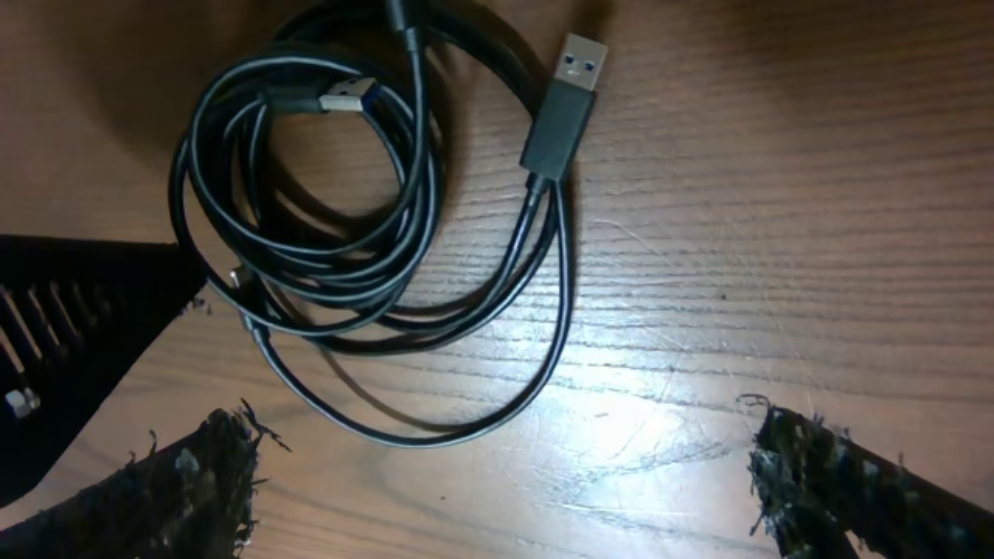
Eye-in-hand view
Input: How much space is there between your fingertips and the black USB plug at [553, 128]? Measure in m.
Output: ~0.093 metres
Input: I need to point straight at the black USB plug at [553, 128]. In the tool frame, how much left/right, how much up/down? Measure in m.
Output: right: 0.017 metres and up: 0.050 metres
